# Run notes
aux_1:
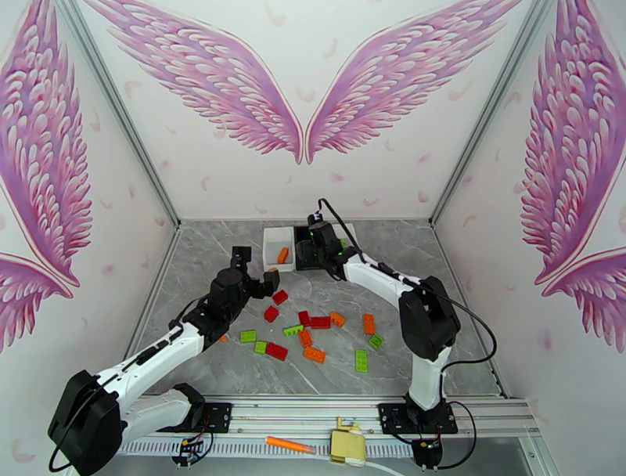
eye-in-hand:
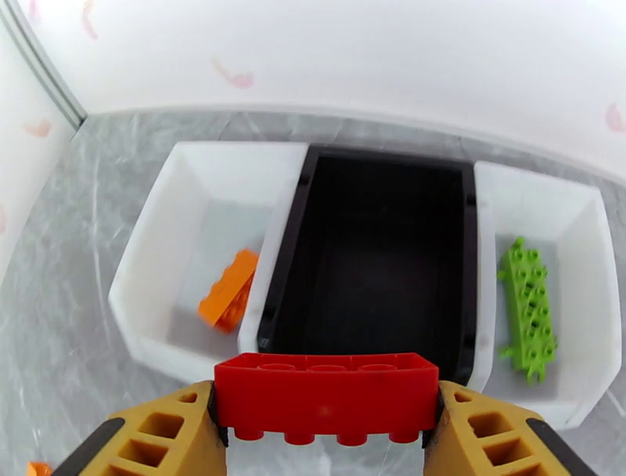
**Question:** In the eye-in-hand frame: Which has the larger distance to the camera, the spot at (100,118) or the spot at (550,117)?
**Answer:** the spot at (100,118)

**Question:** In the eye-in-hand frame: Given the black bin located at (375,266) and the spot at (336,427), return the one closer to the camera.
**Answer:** the spot at (336,427)

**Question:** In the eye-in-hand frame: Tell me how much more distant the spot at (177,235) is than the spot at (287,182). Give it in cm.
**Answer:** 4.4 centimetres

